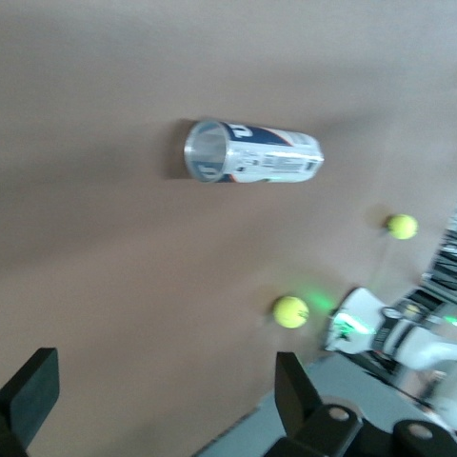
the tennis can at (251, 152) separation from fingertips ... 339 millimeters
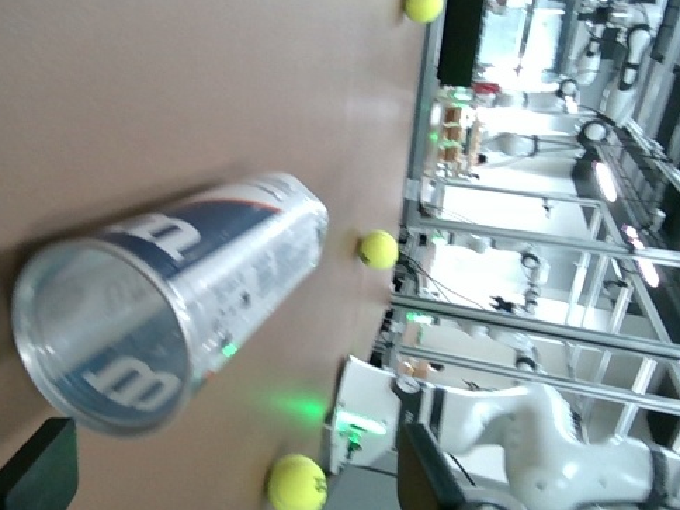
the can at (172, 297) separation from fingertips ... 59 millimeters
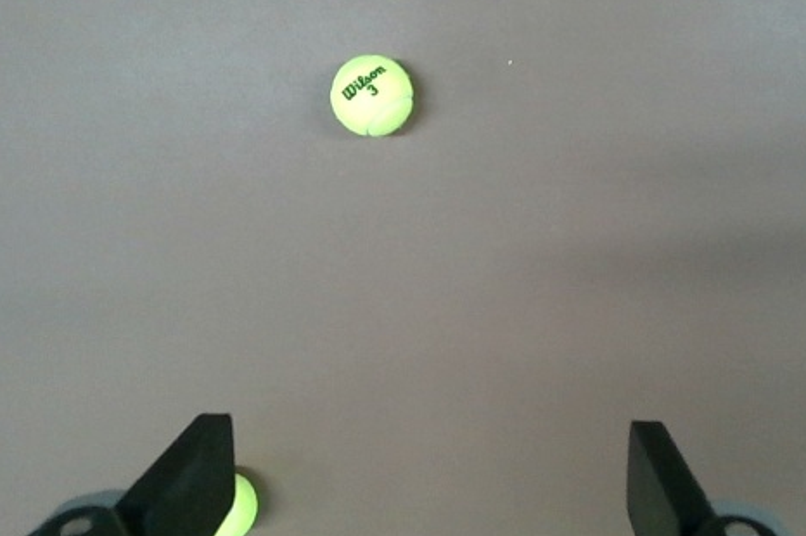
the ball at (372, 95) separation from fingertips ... 417 millimeters
